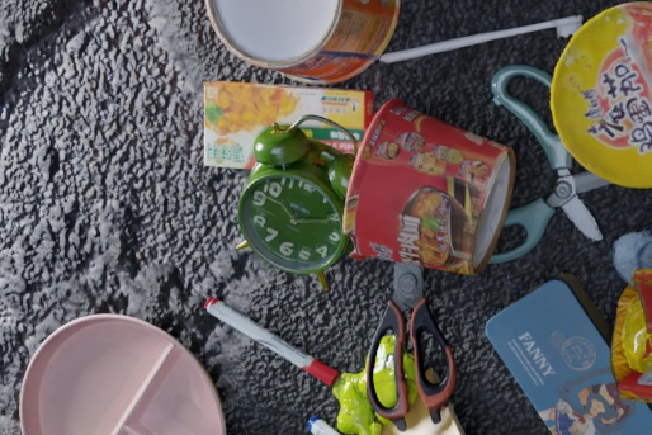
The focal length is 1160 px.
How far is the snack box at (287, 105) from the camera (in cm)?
105.1
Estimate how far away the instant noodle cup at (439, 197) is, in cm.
95.9
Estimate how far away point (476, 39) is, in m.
0.986
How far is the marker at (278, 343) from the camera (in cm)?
110.5
